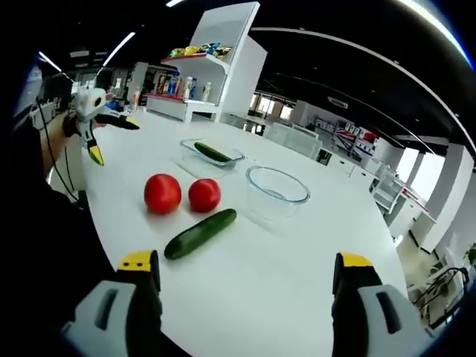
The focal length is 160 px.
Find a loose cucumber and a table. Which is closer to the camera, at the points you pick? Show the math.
Loose cucumber: at (200, 233), depth ≈ 22.1 cm
Table: at (261, 297), depth ≈ 17.4 cm
Depths: 17.4 < 22.1
Closer: table
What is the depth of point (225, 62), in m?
1.054
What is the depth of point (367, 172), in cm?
186.7
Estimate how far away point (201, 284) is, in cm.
17.1
